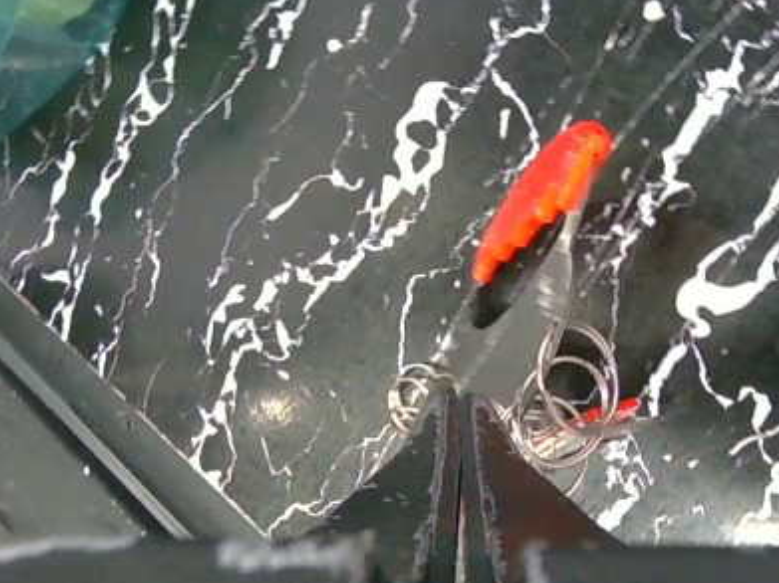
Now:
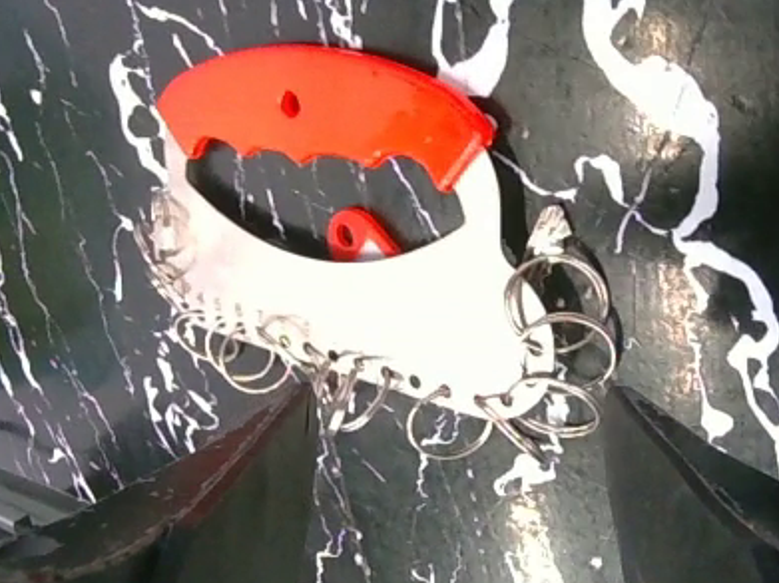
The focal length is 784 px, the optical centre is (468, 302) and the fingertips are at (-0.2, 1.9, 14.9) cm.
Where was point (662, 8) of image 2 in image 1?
out of view
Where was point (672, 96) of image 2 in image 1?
out of view
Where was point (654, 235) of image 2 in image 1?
[762, 459]
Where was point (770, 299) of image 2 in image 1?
out of view
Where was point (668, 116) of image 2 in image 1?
out of view
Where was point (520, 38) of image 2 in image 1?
[764, 301]
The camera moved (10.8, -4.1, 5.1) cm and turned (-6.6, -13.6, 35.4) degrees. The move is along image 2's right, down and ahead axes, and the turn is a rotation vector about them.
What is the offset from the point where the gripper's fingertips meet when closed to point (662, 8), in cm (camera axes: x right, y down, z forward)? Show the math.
In image 1: out of view, so can't triangulate
Depth ≈ 14.4 cm
Right of the camera = (x - centre x) * depth / focal length = (662 - 468) * 14.4 / 784 = 3.6 cm
Down from the camera = (y - centre y) * depth / focal length = (8 - 302) * 14.4 / 784 = -5.4 cm
Offset = (right, down, depth) - fingertips = (3.6, -5.4, 14.4) - (-0.2, 1.9, 14.9) = (3.8, -7.3, -0.5) cm
Between the fingers? no
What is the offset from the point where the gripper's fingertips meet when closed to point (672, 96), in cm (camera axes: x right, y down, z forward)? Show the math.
In image 1: out of view, so can't triangulate
Depth ≈ 14.9 cm
Right of the camera = (x - centre x) * depth / focal length = (672 - 468) * 14.9 / 784 = 3.9 cm
Down from the camera = (y - centre y) * depth / focal length = (96 - 302) * 14.9 / 784 = -3.9 cm
Offset = (right, down, depth) - fingertips = (3.9, -3.9, 14.9) - (-0.2, 1.9, 14.9) = (4.1, -5.8, 0.0) cm
Between the fingers? no
